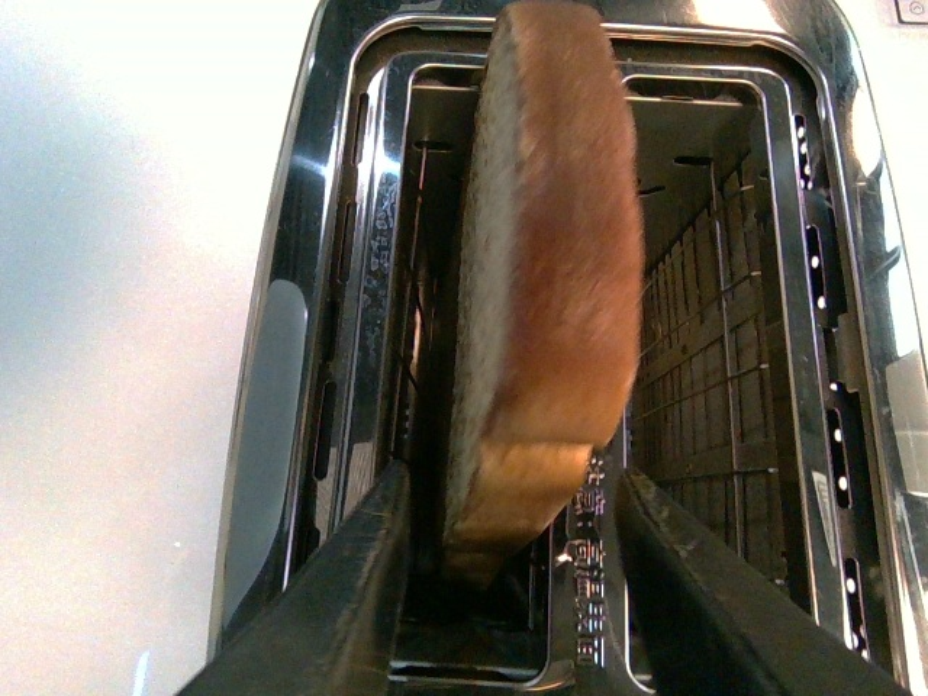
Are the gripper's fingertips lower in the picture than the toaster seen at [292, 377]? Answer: yes
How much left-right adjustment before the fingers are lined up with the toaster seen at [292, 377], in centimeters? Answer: left: 4.5 centimeters
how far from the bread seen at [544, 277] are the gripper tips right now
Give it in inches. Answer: 1.8 inches
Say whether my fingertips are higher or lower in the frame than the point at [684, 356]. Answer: lower
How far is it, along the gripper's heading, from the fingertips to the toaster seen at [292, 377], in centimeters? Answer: 2.9 centimeters
